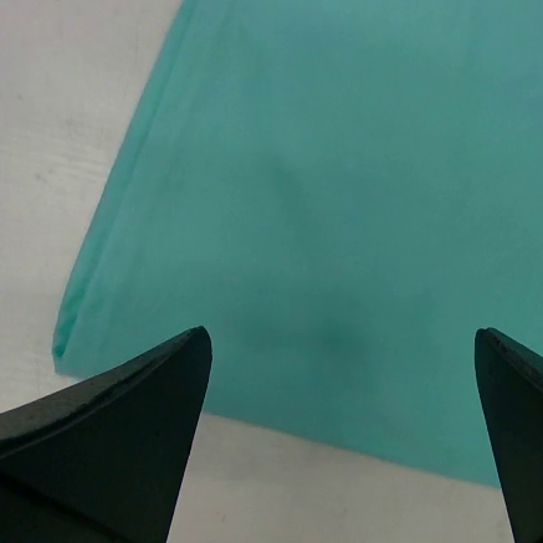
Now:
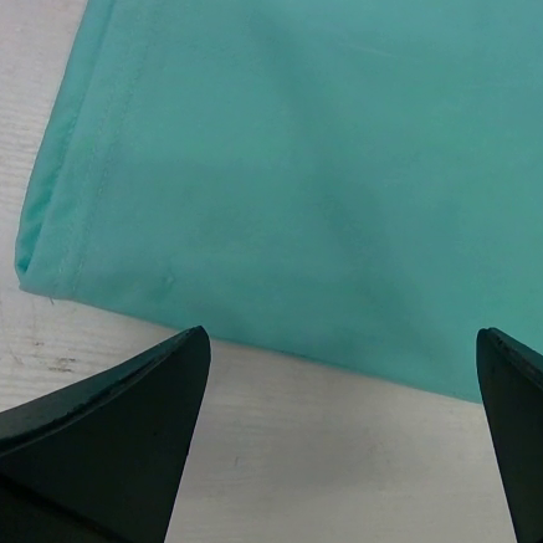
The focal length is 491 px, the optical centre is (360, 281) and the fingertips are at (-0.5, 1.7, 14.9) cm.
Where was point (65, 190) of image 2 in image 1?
[96, 288]
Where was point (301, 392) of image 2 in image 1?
[283, 462]
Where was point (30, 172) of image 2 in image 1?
[69, 272]
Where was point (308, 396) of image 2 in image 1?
[290, 467]
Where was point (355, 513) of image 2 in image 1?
out of view
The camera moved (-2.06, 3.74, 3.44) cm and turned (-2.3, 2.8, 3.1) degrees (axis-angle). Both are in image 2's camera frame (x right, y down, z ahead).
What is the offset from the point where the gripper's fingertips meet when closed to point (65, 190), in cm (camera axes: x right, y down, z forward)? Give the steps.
Match in image 1: (96, 288)
Lens distortion: small
Without the rotation = (96, 288) rotated by (2.3, -2.8, -3.1) degrees = (65, 284)
Disparity in y = 284 - 190 = 94 px
Pixels from centre = 284 - 281 = 3 px
Depth = (focal length * move down - pixels from centre * move ahead) / disparity = (491 * 3.74 - 3 * 3.44) / 94 = (1836.34 - 10.32) / 94 = 1826.02 / 94 = 19.4 cm
Right of the camera ~ -11.8 cm
Down from the camera ~ -3.7 cm
From the fingertips = (right, down, depth) - fingertips = (-11.8, -3.7, 19.4) - (-0.5, 1.7, 14.9) = (-11.3, -5.4, 4.5) cm
Between the fingers? no
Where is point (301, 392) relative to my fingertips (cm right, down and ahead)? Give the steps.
Match in image 1: (283, 462)
Lens distortion: small
Without the rotation = (283, 462) rotated by (2.3, -2.8, -3.1) degrees = (269, 446)
Disparity in y = 446 - 392 = 54 px
Pixels from centre = 446 - 281 = 165 px
Depth = (focal length * move down - pixels from centre * move ahead) / disparity = (491 * 3.74 - 165 * 3.44) / 54 = (1836.34 - 567.6) / 54 = 1268.74 / 54 = 23.5 cm
Right of the camera = (x - centre x) * depth / focal length = (301 - 360) * 23.5 / 491 = -2.8 cm
Down from the camera = (y - centre y) * depth / focal length = (392 - 281) * 23.5 / 491 = 5.3 cm
From the fingertips = (right, down, depth) - fingertips = (-2.8, 5.3, 23.5) - (-0.5, 1.7, 14.9) = (-2.3, 3.6, 8.6) cm
Between the fingers? no
